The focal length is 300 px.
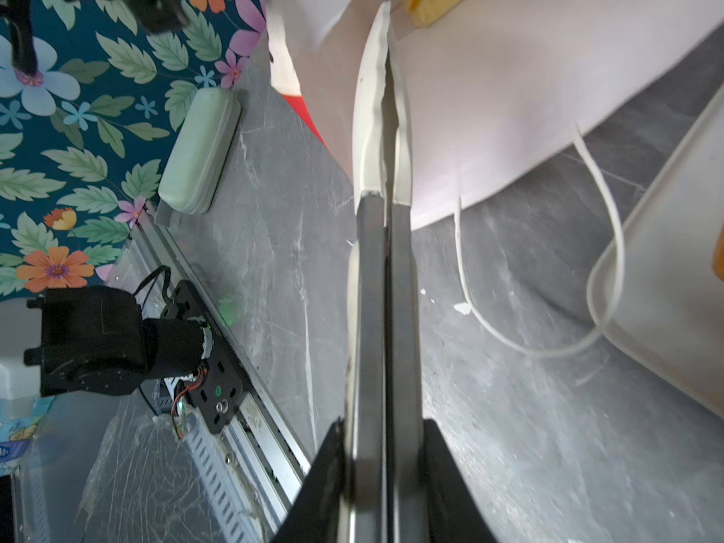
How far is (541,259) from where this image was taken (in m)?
0.21

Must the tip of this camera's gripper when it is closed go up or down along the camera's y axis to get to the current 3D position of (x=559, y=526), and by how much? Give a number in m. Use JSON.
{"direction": "down", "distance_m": 0.101}

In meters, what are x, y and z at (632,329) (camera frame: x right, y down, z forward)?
(0.167, 0.034, 0.178)

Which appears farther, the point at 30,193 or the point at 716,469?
the point at 30,193

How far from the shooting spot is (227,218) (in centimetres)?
43.7

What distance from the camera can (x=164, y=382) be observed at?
0.43 m

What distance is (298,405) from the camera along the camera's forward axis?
0.31 meters

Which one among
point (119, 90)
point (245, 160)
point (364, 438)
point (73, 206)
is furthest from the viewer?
point (73, 206)

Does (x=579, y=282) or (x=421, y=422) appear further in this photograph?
(x=579, y=282)

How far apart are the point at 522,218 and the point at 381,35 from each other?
6.70 inches

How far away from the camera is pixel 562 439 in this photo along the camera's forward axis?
7.54 inches

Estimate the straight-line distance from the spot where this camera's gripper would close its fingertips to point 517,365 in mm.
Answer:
158

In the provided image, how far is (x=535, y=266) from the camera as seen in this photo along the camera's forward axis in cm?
21.5

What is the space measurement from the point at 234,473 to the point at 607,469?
335 millimetres

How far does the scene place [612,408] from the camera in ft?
0.59

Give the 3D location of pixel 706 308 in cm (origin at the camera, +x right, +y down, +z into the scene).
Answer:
(19.7, 2.0, 16.1)

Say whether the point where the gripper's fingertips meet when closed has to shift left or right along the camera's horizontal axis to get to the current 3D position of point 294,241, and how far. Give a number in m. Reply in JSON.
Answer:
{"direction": "left", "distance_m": 0.081}

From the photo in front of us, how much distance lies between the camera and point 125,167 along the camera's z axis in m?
0.54

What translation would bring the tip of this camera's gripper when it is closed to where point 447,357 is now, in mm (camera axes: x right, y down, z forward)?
(63, 16, 145)

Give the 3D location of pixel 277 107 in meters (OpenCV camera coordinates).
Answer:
(-0.114, -0.212, 0.420)

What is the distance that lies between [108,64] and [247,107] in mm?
204

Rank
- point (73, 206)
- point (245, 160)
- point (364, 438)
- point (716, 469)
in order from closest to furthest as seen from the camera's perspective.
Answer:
point (364, 438) → point (716, 469) → point (245, 160) → point (73, 206)

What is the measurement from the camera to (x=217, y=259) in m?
0.43

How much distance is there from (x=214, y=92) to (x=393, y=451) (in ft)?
1.68

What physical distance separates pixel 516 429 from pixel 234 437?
0.29m

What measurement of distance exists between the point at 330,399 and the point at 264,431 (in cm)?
9.0
